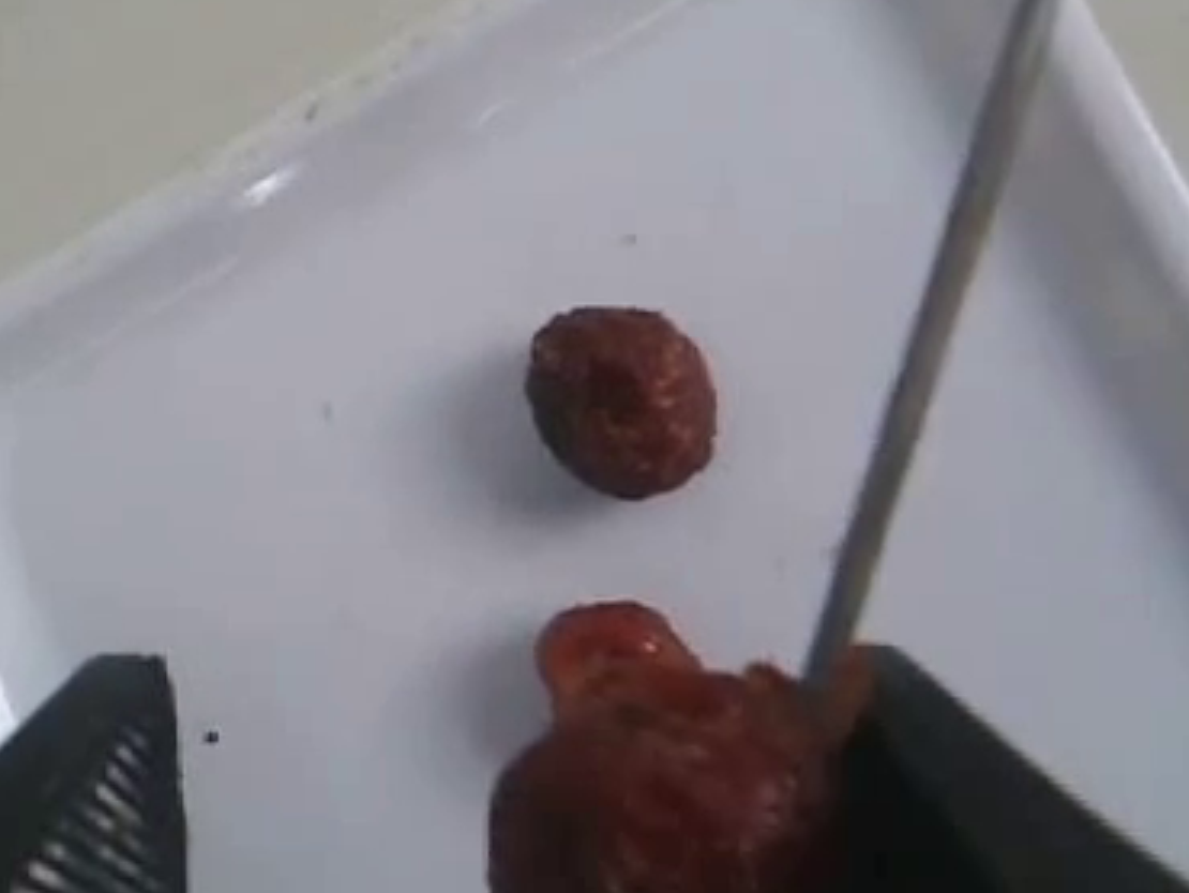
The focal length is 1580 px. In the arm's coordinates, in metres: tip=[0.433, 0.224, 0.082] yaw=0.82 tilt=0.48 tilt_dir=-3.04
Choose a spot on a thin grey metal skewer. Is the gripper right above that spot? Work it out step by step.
Thin grey metal skewer: at (1001, 123)
Going straight down, the gripper lands at: (746, 547)
Gap right in the image ≈ 0.030 m
Gap up in the image ≈ 0.057 m
Image right, in the arm's axes = (cos(yaw), sin(yaw)) = (cos(0.82), sin(0.82)) = (0.682, 0.731)
Image up, in the arm's axes = (-sin(yaw), cos(yaw)) = (-0.731, 0.682)
Move = gap right * image right + gap up * image up = 0.030 * (0.682, 0.731) + 0.057 * (-0.731, 0.682) = (-0.021, 0.061) m
Target = tip + move = (0.433, 0.224) + (-0.021, 0.061) = (0.412, 0.285) m
Distance to move = sqrt((-0.021)^2 + 0.061^2) = 0.065 m
Lined up (within 0.02 m)? 0.065 >= 0.02, so no
